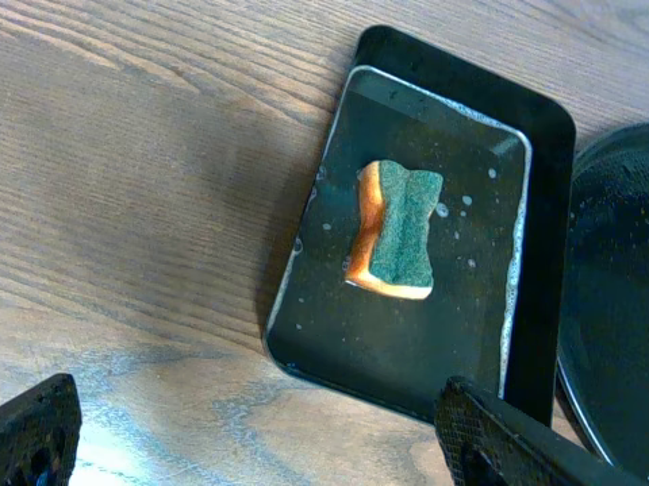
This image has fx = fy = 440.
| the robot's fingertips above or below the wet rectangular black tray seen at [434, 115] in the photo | below |
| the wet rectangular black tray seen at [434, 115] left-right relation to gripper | right |
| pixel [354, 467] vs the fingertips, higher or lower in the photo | lower |
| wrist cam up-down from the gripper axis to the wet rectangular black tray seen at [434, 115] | up by 0.8cm |
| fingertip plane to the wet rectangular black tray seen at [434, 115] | 30.1cm |
